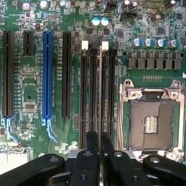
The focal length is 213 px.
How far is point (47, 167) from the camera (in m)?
0.093
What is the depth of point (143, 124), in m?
0.236
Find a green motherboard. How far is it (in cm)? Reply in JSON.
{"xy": [26, 98], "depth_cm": 22.9}
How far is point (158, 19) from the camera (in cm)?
22.6
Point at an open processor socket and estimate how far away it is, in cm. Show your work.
Pixel: (152, 122)
Edges: (117, 118), (183, 120)
Apparent size = sqrt((183 - 117)^2 + (120 - 118)^2) = 66 px
Physical size: about 7.7 cm
Depth = focal length * physical size / apparent size = 213 * 7.7 / 66 = 24.9 cm
